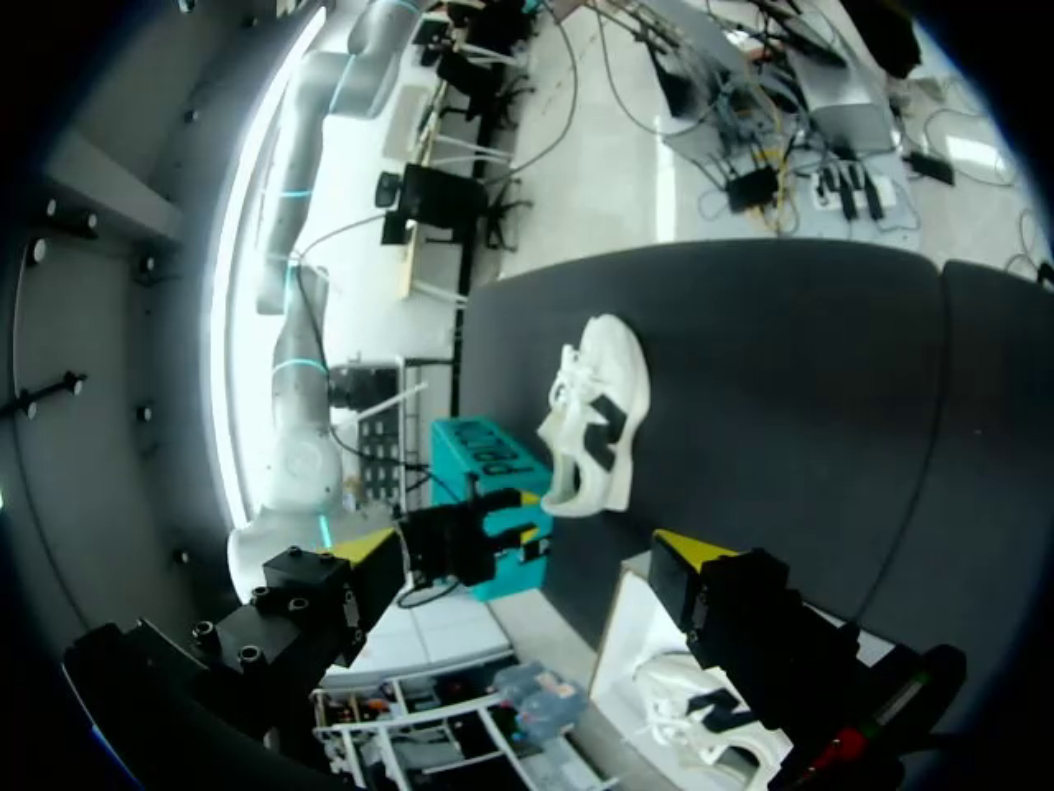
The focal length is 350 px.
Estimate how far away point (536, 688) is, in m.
1.909
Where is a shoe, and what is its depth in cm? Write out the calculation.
Pixel: (601, 388)
Edge pixels: (572, 516), (615, 316)
Size in the image = √((615 - 572)² + (516 - 316)²) = 205 px
Actual size ≈ 27.7 cm
Depth = focal length × actual size / size in the image = 350 × 27.7 / 205 = 47.3 cm
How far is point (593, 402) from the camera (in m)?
0.445
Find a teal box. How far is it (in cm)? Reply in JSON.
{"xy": [466, 444], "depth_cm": 76.7}
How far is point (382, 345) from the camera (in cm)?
302.9
